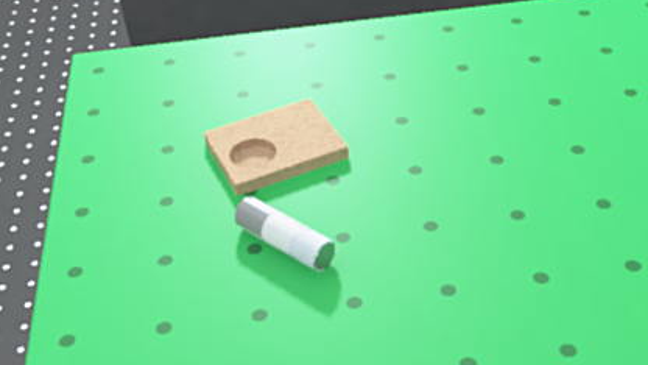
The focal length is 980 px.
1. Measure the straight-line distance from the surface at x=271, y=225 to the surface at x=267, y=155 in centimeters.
9.3
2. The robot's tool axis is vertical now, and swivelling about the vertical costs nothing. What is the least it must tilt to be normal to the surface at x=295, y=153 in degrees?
0
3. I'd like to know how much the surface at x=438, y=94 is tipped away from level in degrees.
0
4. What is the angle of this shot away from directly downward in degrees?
50
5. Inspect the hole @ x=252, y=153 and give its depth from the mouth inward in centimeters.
0.7
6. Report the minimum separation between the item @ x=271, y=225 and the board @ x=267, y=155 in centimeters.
2.4
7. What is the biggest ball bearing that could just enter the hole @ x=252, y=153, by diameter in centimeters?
3.3
